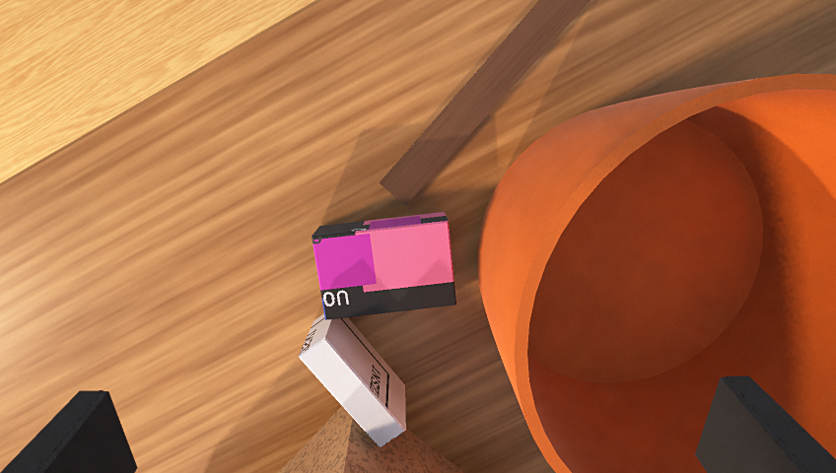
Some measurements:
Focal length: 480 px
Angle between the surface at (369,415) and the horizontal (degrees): 0
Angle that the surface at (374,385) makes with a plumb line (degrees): 1
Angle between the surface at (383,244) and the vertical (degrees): 90
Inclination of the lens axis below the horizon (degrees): 77
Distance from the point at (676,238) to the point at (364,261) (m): 0.17
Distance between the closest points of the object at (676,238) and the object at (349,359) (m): 0.06
